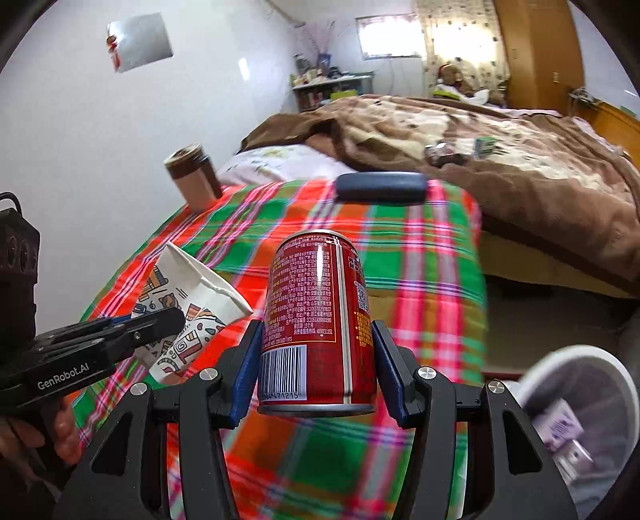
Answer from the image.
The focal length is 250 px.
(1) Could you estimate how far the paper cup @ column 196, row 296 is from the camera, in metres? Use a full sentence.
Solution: The range from the camera to the paper cup @ column 196, row 296 is 0.165 metres.
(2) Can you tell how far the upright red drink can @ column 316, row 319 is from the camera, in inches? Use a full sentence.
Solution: The upright red drink can @ column 316, row 319 lies at roughly 3.7 inches from the camera.
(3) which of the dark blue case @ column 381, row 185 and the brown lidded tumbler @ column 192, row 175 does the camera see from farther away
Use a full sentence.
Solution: Out of the dark blue case @ column 381, row 185 and the brown lidded tumbler @ column 192, row 175, the one further from the camera is the brown lidded tumbler.
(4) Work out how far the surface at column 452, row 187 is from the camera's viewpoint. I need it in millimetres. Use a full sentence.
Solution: The surface at column 452, row 187 sits 354 millimetres from the camera.
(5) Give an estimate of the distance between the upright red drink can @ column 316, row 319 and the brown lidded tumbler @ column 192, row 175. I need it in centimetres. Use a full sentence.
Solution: Measured point to point, the upright red drink can @ column 316, row 319 and the brown lidded tumbler @ column 192, row 175 are 44.2 centimetres apart.
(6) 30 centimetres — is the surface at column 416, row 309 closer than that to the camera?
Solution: yes
